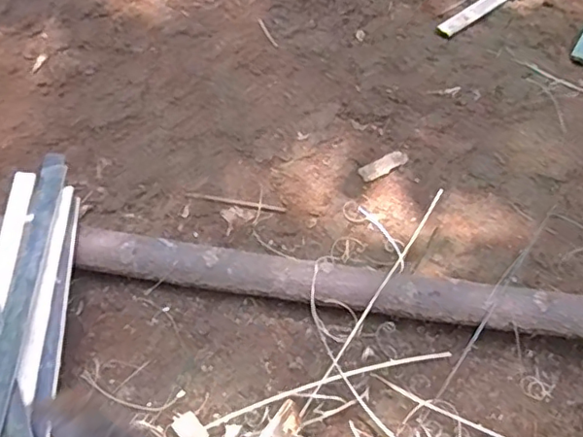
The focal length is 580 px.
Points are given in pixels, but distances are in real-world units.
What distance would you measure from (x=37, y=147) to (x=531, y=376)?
817 millimetres

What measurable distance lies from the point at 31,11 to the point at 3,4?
2.59 inches

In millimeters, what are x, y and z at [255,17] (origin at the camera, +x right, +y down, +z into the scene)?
(-73, -400, 1150)

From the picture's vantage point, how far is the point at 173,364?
0.714 metres

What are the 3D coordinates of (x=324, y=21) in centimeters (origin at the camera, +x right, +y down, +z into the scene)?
(6.4, -38.7, 113.7)

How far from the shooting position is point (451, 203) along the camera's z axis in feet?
2.898

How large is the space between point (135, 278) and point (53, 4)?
0.695 meters

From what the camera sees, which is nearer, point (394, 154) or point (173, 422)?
point (173, 422)

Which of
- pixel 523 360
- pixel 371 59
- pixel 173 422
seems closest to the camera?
pixel 173 422

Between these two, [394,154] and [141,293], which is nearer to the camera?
[141,293]

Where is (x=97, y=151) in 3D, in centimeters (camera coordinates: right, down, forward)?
(-31.8, -11.1, 94.7)

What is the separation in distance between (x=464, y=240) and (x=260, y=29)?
0.581m

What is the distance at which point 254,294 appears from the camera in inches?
29.23

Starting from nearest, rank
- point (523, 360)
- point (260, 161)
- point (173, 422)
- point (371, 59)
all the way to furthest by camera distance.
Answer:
1. point (173, 422)
2. point (523, 360)
3. point (260, 161)
4. point (371, 59)

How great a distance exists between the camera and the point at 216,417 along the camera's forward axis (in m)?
0.664

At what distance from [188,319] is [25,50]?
658 mm

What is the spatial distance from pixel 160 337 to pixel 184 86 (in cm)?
47.3

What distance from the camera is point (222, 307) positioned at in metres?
0.765

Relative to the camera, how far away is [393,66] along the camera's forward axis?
41.61 inches

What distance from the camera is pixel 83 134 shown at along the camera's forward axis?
0.969m

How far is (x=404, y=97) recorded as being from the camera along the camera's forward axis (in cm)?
100.1

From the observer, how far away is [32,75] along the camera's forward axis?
3.438ft

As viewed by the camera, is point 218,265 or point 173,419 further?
point 218,265
